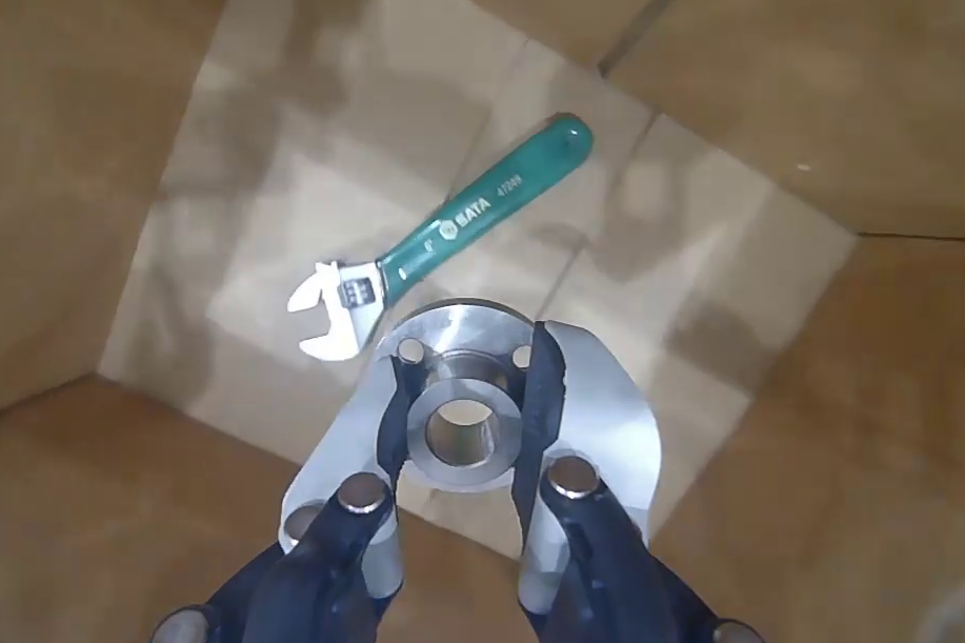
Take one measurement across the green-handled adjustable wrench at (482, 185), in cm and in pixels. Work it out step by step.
True size ≈ 13.7 cm
Endpoints: (328, 317), (566, 114)
Size in the image = √((566 − 328)² + (317 − 114)²) = 313 px
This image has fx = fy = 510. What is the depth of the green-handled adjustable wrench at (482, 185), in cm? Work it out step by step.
Distance = focal length × true size / size in the image = 510 × 13.7 / 313 = 22.3 cm
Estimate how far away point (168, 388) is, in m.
0.244
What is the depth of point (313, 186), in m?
0.222
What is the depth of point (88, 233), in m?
0.194
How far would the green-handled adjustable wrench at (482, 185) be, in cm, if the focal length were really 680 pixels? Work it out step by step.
Distance = focal length × true size / size in the image = 680 × 13.7 / 313 = 29.8 cm
